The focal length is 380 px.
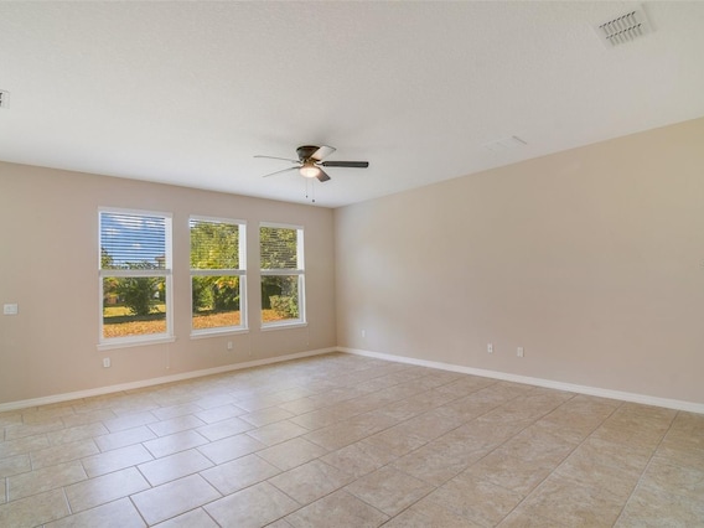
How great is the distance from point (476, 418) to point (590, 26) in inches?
127

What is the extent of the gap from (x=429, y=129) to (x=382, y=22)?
1636mm

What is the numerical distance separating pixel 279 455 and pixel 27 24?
3.21m

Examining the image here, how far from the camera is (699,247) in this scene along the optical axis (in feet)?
12.0

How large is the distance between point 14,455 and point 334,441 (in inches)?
101

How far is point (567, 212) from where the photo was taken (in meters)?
4.48

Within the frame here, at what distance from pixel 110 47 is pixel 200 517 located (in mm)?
2850

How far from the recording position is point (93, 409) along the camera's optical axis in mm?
4136

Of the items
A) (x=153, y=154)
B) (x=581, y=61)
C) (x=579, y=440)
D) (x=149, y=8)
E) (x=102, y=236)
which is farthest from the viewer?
(x=102, y=236)

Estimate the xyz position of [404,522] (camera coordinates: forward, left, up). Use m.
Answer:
(2.14, -0.29, -1.45)

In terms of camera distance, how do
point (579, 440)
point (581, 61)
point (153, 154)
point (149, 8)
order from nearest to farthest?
point (149, 8) < point (581, 61) < point (579, 440) < point (153, 154)

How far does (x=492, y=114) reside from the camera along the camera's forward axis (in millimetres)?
3401

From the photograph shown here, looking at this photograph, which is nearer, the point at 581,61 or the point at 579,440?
the point at 581,61

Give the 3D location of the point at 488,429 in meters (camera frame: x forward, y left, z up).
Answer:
(3.41, -1.22, -1.48)

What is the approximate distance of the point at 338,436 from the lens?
130 inches

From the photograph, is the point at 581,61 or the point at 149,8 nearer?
the point at 149,8

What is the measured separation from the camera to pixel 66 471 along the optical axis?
2.77 m

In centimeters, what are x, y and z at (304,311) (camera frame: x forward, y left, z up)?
(700, 88, -88)

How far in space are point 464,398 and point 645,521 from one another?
7.17ft

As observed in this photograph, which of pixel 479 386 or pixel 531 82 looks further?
pixel 479 386

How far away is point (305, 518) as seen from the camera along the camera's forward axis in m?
2.18

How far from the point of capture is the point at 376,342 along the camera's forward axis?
6645mm

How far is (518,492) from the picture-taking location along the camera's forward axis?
7.93ft
